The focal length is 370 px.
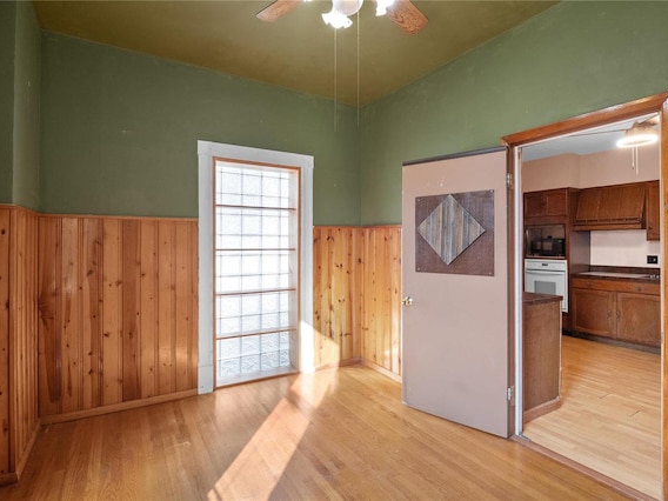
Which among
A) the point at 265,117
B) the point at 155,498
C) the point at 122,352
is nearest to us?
the point at 155,498

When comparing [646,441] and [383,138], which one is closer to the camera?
[646,441]

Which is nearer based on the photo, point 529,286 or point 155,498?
point 155,498

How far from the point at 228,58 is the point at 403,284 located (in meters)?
2.47

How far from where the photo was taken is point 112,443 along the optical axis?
8.35 ft

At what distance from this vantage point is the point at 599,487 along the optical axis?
2.10 m

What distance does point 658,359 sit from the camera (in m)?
4.37

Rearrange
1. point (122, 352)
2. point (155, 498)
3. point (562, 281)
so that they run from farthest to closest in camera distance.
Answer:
1. point (562, 281)
2. point (122, 352)
3. point (155, 498)

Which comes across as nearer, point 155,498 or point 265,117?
point 155,498

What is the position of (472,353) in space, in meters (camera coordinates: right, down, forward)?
(1.04, 0.77, 2.77)

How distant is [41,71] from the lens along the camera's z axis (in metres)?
2.80

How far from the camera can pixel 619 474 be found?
7.21ft

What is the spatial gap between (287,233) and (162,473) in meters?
2.42

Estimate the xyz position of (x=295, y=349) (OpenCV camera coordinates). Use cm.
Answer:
(-41, 107, 398)

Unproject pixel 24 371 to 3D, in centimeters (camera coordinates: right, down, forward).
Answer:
(-201, 78, 240)

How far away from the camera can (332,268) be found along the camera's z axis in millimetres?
4098

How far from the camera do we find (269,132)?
3.72 m

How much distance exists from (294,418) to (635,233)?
5.43 meters

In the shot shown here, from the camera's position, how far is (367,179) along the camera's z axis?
420 centimetres

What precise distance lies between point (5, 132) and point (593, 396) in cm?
483

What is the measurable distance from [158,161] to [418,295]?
251cm

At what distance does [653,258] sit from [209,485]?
6.08 meters

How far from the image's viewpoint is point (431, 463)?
7.61ft
